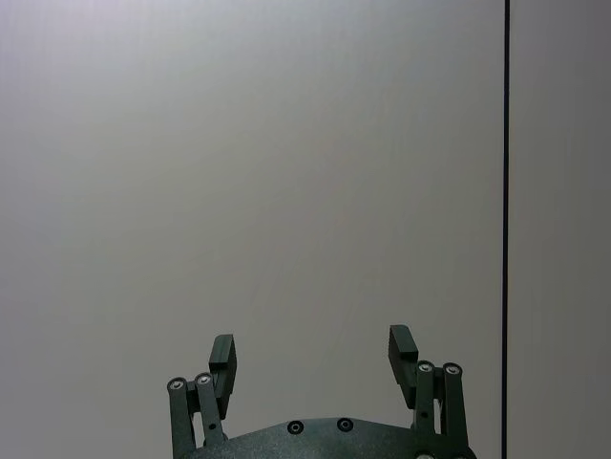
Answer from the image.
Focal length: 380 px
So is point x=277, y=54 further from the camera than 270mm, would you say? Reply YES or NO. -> YES
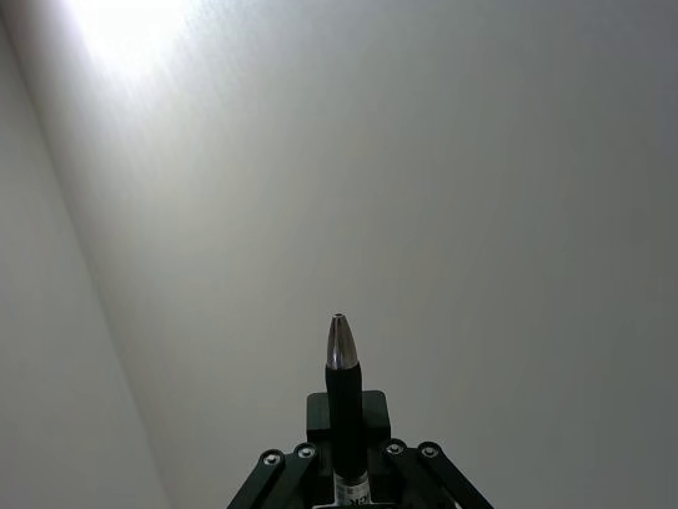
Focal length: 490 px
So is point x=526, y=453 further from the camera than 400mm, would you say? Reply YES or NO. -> NO
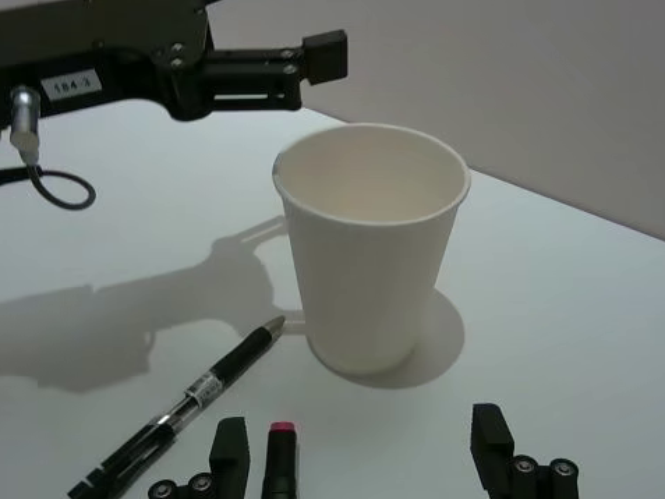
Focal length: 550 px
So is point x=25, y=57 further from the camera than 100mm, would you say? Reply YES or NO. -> YES
